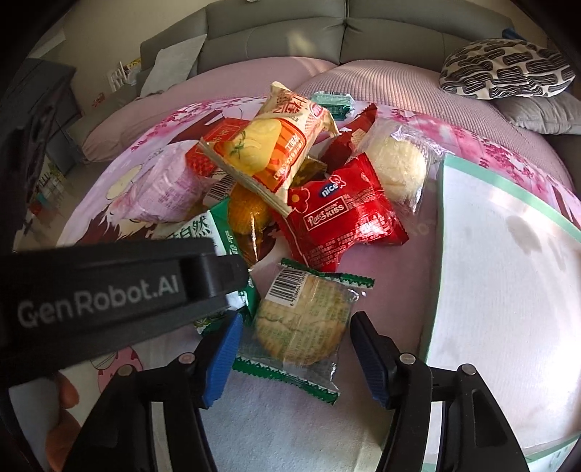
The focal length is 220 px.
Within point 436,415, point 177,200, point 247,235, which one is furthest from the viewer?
point 247,235

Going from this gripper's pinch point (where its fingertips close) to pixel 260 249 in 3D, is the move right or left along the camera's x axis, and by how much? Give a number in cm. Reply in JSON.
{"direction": "left", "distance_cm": 2.6}

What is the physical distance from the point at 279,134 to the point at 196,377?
4.88 inches

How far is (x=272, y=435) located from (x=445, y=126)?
39.6cm

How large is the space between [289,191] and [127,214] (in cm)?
10.9

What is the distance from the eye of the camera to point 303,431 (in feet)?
0.314

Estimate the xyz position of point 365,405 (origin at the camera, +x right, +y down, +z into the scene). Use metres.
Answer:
(0.040, 0.083, 0.100)

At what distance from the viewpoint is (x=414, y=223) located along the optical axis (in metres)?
0.155

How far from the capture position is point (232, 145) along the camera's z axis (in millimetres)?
108

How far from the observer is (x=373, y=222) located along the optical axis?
123 mm

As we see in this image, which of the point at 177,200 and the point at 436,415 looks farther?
the point at 177,200

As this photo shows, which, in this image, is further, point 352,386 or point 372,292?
point 372,292

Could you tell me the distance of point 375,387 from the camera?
74 millimetres

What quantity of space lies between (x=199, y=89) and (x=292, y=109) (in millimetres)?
677

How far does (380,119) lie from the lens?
6.13 inches

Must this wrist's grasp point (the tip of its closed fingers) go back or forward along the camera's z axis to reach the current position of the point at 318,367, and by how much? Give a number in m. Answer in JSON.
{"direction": "back", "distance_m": 0.027}

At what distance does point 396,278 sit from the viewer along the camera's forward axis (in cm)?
13.6

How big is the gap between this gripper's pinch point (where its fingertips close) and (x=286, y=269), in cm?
2.9

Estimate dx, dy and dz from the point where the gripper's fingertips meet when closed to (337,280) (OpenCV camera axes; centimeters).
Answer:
(2.4, -2.2, 0.0)

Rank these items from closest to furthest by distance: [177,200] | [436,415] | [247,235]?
[436,415] < [177,200] < [247,235]

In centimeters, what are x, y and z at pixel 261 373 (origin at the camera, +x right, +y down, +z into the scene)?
(-1.8, 6.2, 10.6)

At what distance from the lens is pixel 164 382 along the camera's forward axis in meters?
0.061

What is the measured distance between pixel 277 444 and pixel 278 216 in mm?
142

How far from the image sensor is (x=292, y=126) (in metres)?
0.115

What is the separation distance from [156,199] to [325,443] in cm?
17.4

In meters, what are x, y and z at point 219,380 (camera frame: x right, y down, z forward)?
(-0.030, 0.049, 0.075)

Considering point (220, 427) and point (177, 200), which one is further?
point (177, 200)
